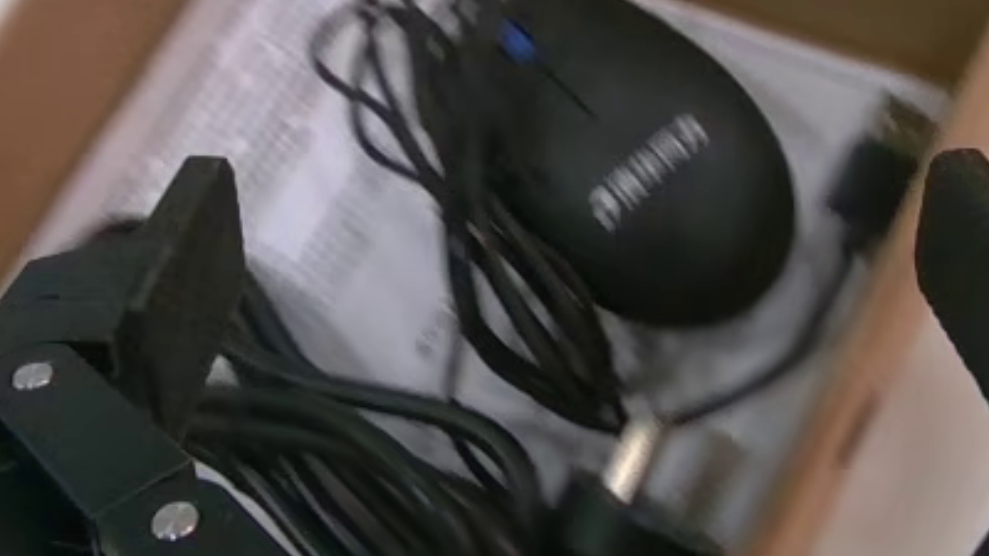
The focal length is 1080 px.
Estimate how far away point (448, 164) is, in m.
0.27
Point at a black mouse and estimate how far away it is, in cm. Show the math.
Position in the image: (641, 174)
Opposite edges: (499, 18), (764, 291)
Size in the image = √((764 - 499)² + (291 - 18)²) = 380 px
Real size ≈ 9.1 cm
Depth = focal length × real size / size in the image = 1080 × 9.1 / 380 = 25.9 cm
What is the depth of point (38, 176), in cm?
33.7
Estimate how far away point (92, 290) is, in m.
0.12
